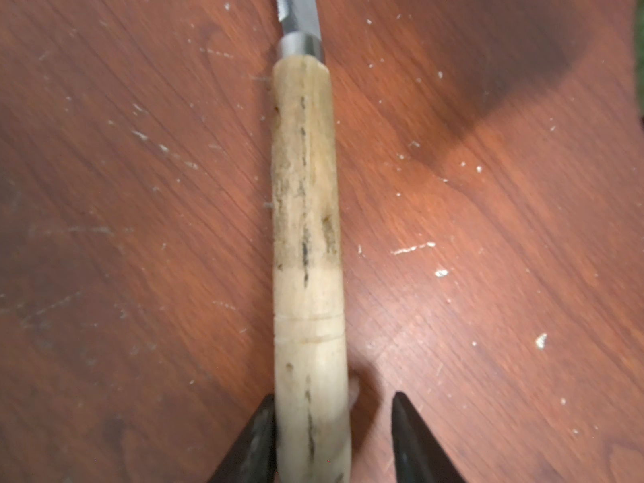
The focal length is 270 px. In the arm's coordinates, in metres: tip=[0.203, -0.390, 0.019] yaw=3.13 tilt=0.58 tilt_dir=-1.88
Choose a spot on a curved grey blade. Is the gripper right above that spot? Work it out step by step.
Curved grey blade: pixel (299, 19)
Going straight down, the gripper lands at: (338, 402)
Offset right in the image ≈ -0.014 m
Offset up in the image ≈ 0.127 m
Image right, in the arm's axes = (cos(yaw), sin(yaw)) = (cos(3.13), sin(3.13)) = (-1.000, 0.012)
Image up, in the arm's axes = (-sin(yaw), cos(yaw)) = (-0.012, -1.000)
Move = offset right × image right + offset up × image up = -0.014 × (-1.000, 0.012) + 0.127 × (-0.012, -1.000) = (0.012, -0.127) m
Target = tip + move = (0.203, -0.390) + (0.012, -0.127) = (0.215, -0.517) m
Length of the move = √(0.012² + (-0.127)²) = 0.128 m
Lined up (within 0.02 m)? 0.128 ≥ 0.02, so no
